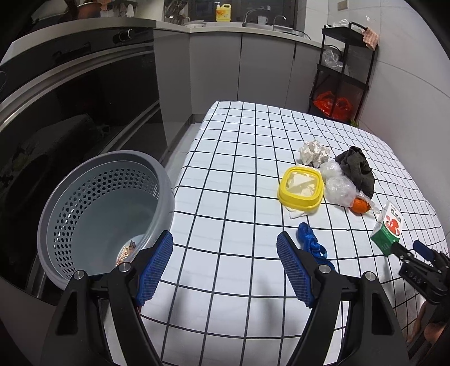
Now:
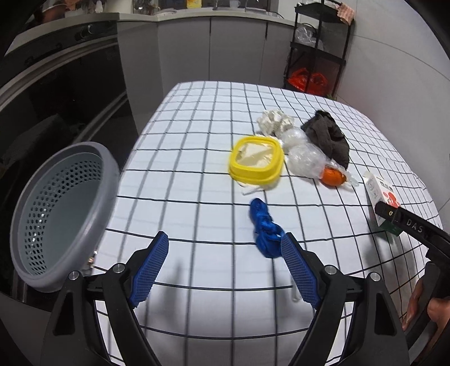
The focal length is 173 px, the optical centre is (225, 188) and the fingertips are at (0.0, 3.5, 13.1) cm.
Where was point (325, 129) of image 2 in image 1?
[358, 165]
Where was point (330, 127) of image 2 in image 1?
[361, 163]
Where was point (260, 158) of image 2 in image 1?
[304, 187]
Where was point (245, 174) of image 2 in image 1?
[293, 201]
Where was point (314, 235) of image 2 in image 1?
[344, 254]
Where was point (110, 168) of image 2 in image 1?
[166, 182]
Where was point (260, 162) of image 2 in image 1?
[304, 190]
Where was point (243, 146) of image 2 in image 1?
[290, 175]
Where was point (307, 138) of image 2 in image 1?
[342, 171]
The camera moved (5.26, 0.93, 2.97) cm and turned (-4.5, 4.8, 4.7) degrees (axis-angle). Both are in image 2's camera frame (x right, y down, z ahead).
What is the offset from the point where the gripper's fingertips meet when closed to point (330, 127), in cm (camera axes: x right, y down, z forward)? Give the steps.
Match in image 1: (361, 163)
Lens distortion: significant, but it mostly cancels in the depth
With the camera's turn undone = (361, 163) rotated by (4.5, -4.8, -4.7) degrees = (338, 141)
Parallax in y = 141 - 127 = 14 px
Pixels from centre = 141 - 188 = -47 px
Depth = (focal length * move down - pixels from centre * move ahead) / parallax = (173 * 0.93 - (-47) * 2.97) / 14 = (160.89 - (-139.59)) / 14 = 300.48 / 14 = 21.5 cm
Right of the camera ~ 16.0 cm
Down from the camera ~ -9.2 cm
From the fingertips = (right, down, depth) - fingertips = (16.0, -9.2, 21.5) - (0.0, 3.5, 13.1) = (16.0, -12.7, 8.4) cm
Is that point where the fingertips would close? no
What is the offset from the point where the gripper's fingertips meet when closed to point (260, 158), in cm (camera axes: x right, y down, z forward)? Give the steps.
Match in image 1: (304, 187)
Lens distortion: too large to triangulate
Estimated depth ~ 20.8 cm
Right of the camera = (x - centre x) * depth / focal length = (260 - 225) * 20.8 / 173 = 4.2 cm
Down from the camera = (y - centre y) * depth / focal length = (158 - 188) * 20.8 / 173 = -3.6 cm
From the fingertips = (right, down, depth) - fingertips = (4.2, -3.6, 20.8) - (0.0, 3.5, 13.1) = (4.2, -7.1, 7.7) cm
Is that point where the fingertips would close? no
